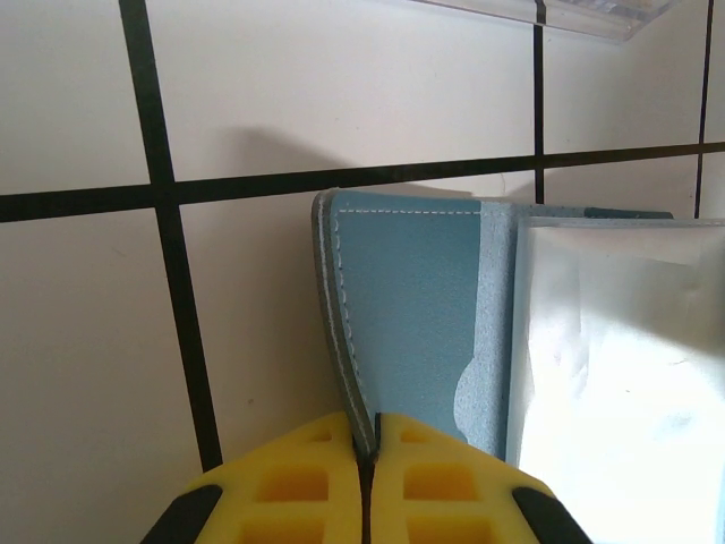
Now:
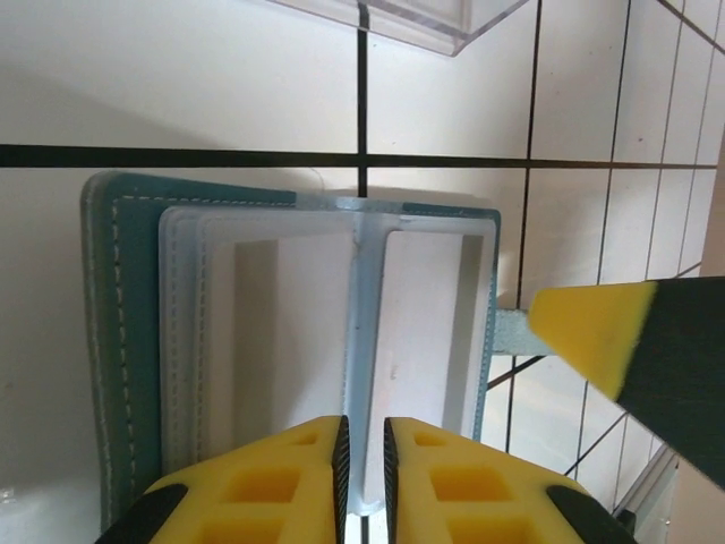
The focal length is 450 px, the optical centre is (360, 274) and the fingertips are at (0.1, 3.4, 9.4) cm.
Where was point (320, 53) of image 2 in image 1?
[499, 55]
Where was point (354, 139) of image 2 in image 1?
[531, 141]
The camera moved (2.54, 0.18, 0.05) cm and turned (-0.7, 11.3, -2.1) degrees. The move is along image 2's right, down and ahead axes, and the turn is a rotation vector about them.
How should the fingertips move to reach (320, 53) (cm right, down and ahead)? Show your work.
Match in image 1: (499, 55)
Lens distortion: small
Corrected for the turn = (499, 55) rotated by (0.7, -11.3, 2.1) degrees = (414, 61)
Parallax in x = 414 − 320 = 94 px
Pixels from centre = 414 − 360 = 54 px
Depth = (focal length × move right − pixels from centre × move ahead) / parallax = (450 × 2.54 − 54 × 0.05) / 94 = (1143 − 2.7) / 94 = 1140.3 / 94 = 12.1 cm
Right of the camera = (x − centre x) × depth / focal length = (320 − 360) × 12.1 / 450 = -1.1 cm
Down from the camera = (y − centre y) × depth / focal length = (53 − 274) × 12.1 / 450 = -5.9 cm
Offset = (right, down, depth) − fingertips = (-1.1, -5.9, 12.1) − (0.1, 3.4, 9.4) = (-1.2, -9.3, 2.7) cm
Would the fingertips close on that exact spot? no
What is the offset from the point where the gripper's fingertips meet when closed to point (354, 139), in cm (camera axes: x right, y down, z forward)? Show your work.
Match in image 1: (531, 141)
Lens distortion: small
Corrected for the turn = (531, 141) rotated by (0.7, -11.3, 2.1) degrees = (440, 147)
Parallax in x = 440 − 354 = 86 px
Pixels from centre = 440 − 360 = 80 px
Depth = (focal length × move right − pixels from centre × move ahead) / parallax = (450 × 2.54 − 80 × 0.05) / 86 = (1143 − 4) / 86 = 1139 / 86 = 13.2 cm
Right of the camera = (x − centre x) × depth / focal length = (354 − 360) × 13.2 / 450 = -0.2 cm
Down from the camera = (y − centre y) × depth / focal length = (139 − 274) × 13.2 / 450 = -4.0 cm
Offset = (right, down, depth) − fingertips = (-0.2, -4.0, 13.2) − (0.1, 3.4, 9.4) = (-0.3, -7.4, 3.8) cm
Would the fingertips close on that exact spot? no
